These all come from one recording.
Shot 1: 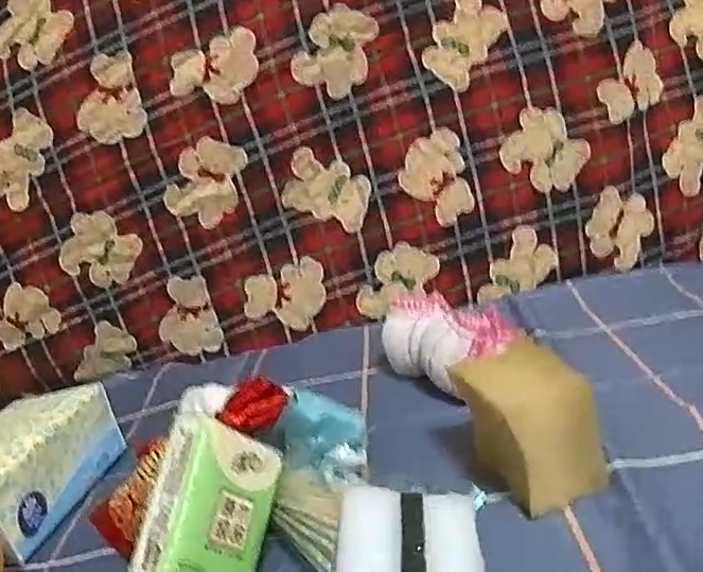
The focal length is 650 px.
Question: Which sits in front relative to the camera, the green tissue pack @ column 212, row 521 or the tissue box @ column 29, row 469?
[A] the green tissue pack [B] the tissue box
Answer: A

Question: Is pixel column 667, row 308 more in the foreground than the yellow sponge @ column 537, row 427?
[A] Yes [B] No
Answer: B

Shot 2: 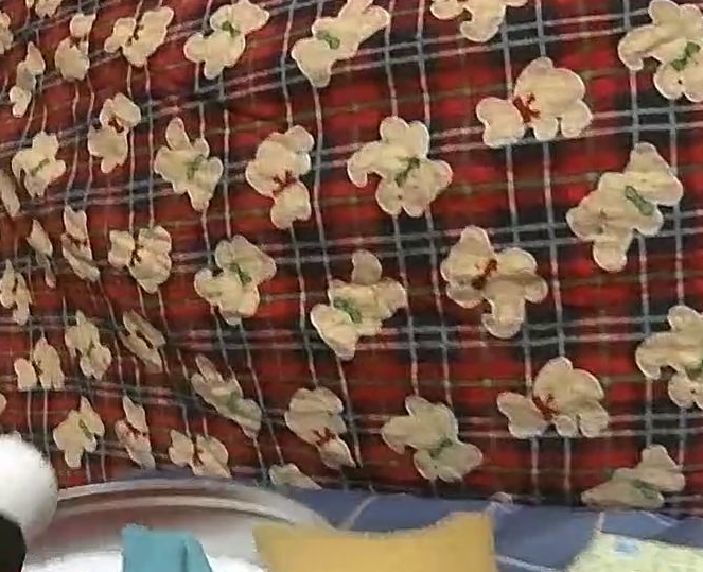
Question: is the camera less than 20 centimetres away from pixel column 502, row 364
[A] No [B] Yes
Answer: A

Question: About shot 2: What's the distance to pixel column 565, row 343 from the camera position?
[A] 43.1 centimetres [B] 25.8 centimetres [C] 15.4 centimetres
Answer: A

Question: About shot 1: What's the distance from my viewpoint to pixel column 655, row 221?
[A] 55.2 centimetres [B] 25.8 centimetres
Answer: A

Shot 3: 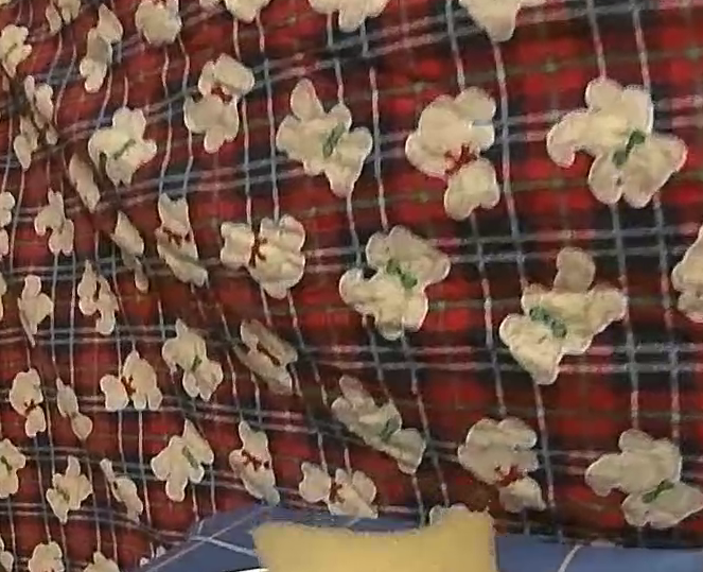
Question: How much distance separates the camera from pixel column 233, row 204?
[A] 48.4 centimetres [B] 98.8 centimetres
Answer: A

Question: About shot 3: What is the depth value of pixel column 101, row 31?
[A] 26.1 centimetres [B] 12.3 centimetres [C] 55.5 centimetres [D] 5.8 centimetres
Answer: C

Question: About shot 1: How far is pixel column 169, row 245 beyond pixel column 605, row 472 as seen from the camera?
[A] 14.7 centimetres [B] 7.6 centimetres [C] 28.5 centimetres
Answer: C

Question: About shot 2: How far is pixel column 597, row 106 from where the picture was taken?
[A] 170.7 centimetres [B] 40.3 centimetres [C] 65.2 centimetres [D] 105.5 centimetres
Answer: B

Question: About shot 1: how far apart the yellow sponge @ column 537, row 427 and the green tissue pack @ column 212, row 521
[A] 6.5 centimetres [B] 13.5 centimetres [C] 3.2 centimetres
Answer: B

